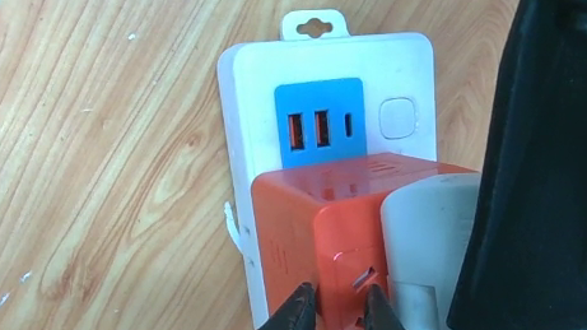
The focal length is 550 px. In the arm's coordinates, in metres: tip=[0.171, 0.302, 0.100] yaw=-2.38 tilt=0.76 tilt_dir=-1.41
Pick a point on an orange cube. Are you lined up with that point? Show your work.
Orange cube: pixel (316, 227)
Going straight down, the gripper lands at: (338, 295)
Error right in the image ≈ -0.006 m
Error up in the image ≈ 0.020 m
Image right, in the arm's axes = (cos(yaw), sin(yaw)) = (cos(-2.38), sin(-2.38)) = (-0.724, -0.690)
Image up, in the arm's axes = (-sin(yaw), cos(yaw)) = (0.690, -0.724)
Move = error right × image right + error up × image up = -0.006 × (-0.724, -0.690) + 0.020 × (0.690, -0.724) = (0.018, -0.010) m
Target = tip + move = (0.171, 0.302) + (0.018, -0.010) = (0.189, 0.292) m
Distance to move = √(0.018² + (-0.010)²) = 0.021 m
Lined up (within 0.02 m)? 0.021 ≥ 0.02, so no
